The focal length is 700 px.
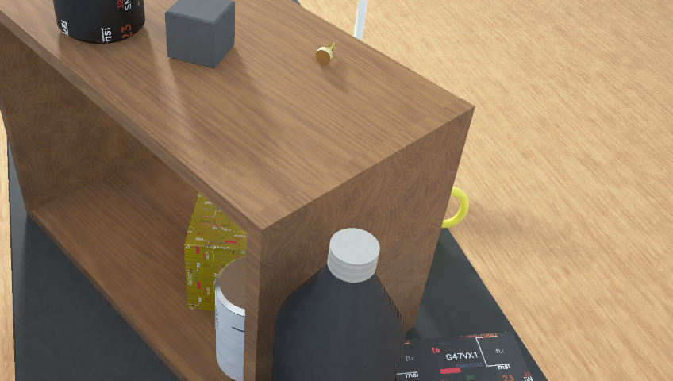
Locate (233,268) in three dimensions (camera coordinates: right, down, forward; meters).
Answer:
(-0.094, 0.071, 0.644)

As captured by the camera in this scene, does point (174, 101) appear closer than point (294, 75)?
Yes

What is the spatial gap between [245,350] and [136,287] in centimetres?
25.4

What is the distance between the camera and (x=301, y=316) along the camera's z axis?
1.453 feet

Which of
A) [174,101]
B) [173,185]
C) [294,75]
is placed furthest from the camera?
[173,185]

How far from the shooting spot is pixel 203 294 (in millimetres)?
726

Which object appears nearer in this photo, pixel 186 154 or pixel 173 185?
pixel 186 154

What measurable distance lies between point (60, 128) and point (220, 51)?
0.994ft

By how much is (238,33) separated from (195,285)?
10.14 inches

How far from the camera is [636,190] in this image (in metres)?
2.520

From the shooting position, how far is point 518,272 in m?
2.154

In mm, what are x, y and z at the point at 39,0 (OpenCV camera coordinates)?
(-270, -173, 641)

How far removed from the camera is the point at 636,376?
1.906m

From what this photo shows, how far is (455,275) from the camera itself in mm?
837

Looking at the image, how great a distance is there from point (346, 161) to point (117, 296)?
36.0cm

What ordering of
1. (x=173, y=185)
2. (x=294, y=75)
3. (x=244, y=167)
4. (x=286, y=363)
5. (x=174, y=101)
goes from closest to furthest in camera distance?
(x=286, y=363) < (x=244, y=167) < (x=174, y=101) < (x=294, y=75) < (x=173, y=185)

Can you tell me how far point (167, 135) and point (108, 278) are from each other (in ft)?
1.015

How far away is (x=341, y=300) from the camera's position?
0.426 metres

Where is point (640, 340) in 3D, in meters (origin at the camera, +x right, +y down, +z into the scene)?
(0.863, 0.425, 2.003)

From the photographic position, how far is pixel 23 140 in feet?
2.516

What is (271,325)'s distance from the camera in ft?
1.731

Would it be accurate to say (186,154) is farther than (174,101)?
No

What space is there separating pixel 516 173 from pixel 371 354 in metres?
2.183
